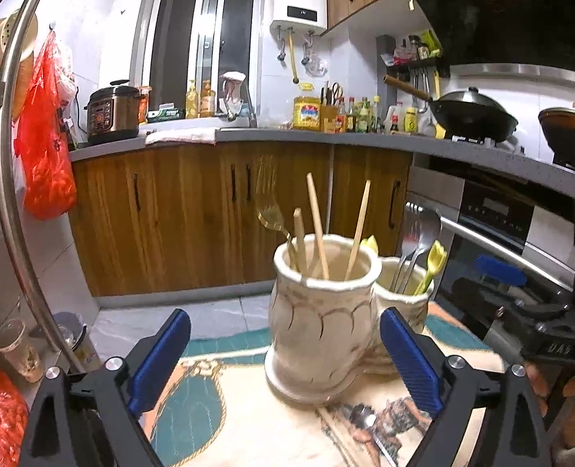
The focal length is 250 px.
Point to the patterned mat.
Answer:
(270,445)

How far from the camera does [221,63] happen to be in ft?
4.51

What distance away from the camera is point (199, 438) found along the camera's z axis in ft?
0.53

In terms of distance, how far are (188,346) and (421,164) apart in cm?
72.8

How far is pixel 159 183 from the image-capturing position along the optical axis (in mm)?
889

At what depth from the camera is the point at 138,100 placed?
90.7 centimetres

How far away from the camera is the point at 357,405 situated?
0.21 m

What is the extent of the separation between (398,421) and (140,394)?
9.83 inches

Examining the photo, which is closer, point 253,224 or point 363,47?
point 253,224

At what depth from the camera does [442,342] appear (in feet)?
0.92

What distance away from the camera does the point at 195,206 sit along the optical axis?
97.2cm

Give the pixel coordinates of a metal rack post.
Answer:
[7, 206]

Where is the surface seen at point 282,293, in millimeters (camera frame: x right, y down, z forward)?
(-4, 46, 187)

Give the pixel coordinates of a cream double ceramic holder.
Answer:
[322, 323]

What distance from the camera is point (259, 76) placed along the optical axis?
1.36 meters

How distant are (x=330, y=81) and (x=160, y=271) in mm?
1526

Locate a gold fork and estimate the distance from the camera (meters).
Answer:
(272, 218), 0.205 meters

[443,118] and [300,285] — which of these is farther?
[443,118]

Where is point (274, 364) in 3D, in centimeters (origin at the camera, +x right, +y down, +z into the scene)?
(-1.3, 13.9, 23.9)

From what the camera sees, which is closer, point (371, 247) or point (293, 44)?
point (371, 247)

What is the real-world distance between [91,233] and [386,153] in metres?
1.21
